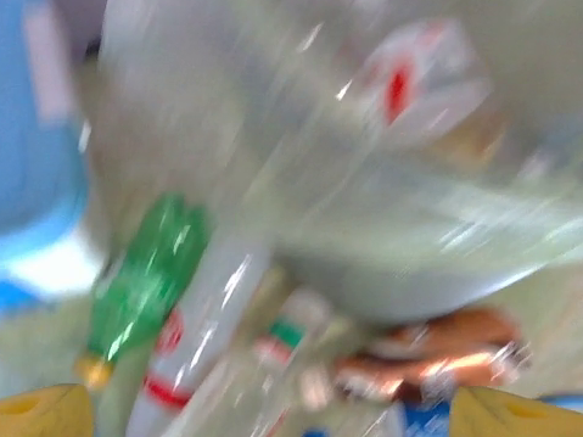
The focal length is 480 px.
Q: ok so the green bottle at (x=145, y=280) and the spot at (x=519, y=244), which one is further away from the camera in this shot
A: the green bottle at (x=145, y=280)
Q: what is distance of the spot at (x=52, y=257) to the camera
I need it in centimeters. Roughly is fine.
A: 30 cm
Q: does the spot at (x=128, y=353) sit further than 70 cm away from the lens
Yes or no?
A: no
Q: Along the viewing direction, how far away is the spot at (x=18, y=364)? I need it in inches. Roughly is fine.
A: 15 in
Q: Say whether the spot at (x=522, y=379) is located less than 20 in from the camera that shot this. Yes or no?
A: yes
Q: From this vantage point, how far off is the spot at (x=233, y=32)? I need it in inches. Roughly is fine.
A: 7 in
